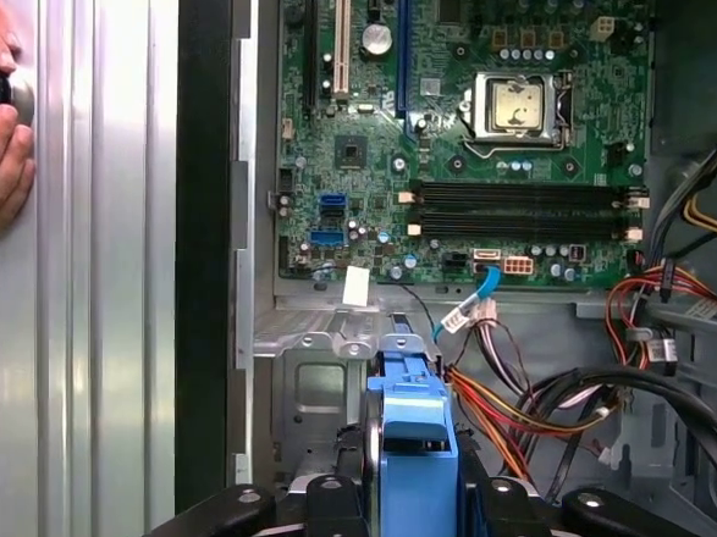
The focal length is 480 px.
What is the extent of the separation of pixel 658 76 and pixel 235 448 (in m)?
0.353

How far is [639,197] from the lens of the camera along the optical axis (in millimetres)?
304

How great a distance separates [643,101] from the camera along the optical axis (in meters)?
0.320

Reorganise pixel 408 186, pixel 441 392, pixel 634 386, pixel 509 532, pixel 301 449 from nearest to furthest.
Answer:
pixel 509 532 → pixel 441 392 → pixel 634 386 → pixel 408 186 → pixel 301 449

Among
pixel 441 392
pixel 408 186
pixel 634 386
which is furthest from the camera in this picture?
pixel 408 186

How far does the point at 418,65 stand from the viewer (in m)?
0.324

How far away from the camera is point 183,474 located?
176mm

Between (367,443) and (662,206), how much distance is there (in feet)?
0.978

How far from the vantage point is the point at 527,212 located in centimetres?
32.1

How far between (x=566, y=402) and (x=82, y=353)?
0.346m

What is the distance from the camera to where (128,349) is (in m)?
0.356

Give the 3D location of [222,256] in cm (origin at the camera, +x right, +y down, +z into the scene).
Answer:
(-4.9, -0.4, 17.4)

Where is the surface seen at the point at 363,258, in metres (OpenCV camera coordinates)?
(0.003, -0.007, 0.330)

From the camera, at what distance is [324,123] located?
328 mm

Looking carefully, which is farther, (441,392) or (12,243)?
(12,243)

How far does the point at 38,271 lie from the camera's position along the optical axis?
13.98 inches

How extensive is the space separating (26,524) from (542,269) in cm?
42.1

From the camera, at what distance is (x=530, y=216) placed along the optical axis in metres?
0.320

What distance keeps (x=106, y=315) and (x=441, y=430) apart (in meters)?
0.304

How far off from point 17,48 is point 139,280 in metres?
0.187

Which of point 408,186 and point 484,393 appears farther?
point 408,186

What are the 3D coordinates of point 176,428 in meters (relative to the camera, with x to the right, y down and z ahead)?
(-0.066, 0.058, 0.176)

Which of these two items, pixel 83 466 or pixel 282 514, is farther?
pixel 83 466
